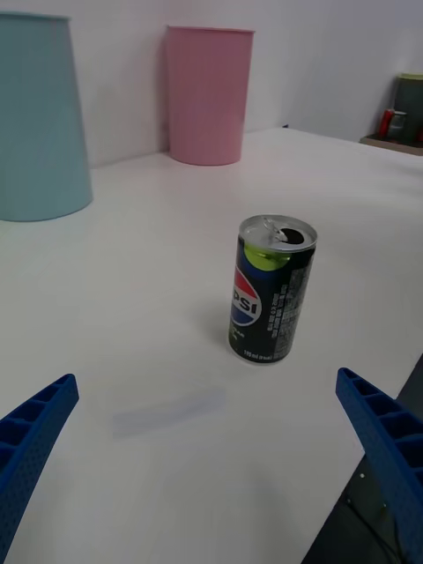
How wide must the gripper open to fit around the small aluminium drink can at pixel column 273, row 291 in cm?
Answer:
5.0
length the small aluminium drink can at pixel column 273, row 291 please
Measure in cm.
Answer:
11.4
